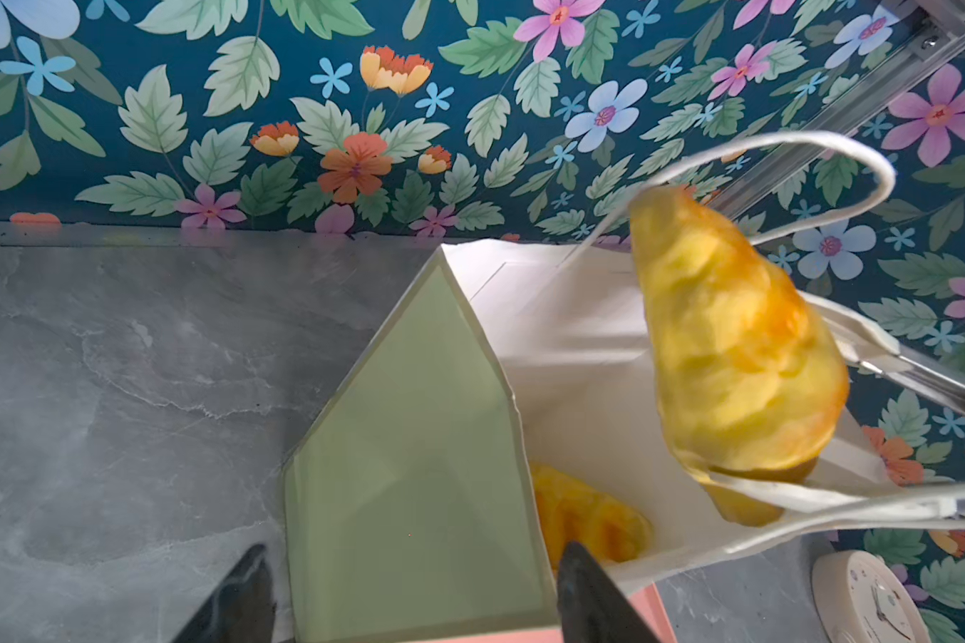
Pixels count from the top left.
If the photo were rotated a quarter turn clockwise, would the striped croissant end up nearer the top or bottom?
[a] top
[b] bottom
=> b
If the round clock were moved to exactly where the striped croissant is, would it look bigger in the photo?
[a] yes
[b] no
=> a
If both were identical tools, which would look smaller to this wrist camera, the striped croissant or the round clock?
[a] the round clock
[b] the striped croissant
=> a
